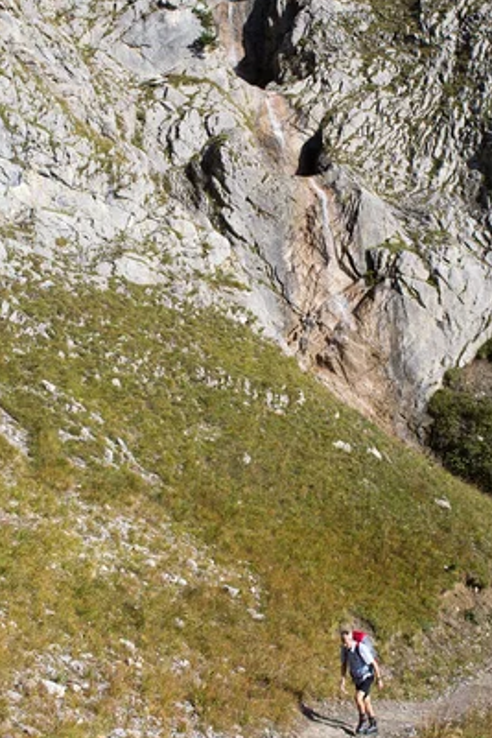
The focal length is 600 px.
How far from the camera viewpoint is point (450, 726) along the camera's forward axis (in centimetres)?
1207

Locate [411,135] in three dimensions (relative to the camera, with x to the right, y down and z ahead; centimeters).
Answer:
(1402, -1974, 4871)

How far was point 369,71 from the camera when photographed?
168ft

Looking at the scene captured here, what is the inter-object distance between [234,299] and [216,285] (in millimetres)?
1429

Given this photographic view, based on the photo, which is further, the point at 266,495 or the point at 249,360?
the point at 249,360

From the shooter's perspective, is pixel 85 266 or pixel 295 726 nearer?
pixel 295 726

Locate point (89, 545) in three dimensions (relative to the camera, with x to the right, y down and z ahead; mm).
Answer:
(-4068, 4555, 16154)

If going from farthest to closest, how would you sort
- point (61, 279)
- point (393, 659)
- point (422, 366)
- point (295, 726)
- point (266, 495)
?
point (422, 366) → point (61, 279) → point (266, 495) → point (393, 659) → point (295, 726)

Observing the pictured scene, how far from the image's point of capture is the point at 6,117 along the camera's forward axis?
33107 millimetres

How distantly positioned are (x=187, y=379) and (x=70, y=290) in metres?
7.17

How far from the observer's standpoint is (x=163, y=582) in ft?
52.3

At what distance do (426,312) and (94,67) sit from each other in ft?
95.7

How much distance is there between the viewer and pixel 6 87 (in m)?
34.1

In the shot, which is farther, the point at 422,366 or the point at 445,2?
the point at 445,2

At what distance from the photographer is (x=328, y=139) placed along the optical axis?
46734 mm

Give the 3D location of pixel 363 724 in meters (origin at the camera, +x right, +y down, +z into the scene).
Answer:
(2.57, 7.63, 13.33)

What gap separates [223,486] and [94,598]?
925 cm

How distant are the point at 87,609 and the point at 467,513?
19.2 metres

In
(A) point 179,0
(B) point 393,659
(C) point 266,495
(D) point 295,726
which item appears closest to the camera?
(D) point 295,726

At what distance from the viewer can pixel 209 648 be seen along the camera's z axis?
14.0m

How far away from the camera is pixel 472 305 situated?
136 feet

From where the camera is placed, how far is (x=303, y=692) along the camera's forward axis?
1401 cm

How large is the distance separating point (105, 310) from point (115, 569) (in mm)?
15873
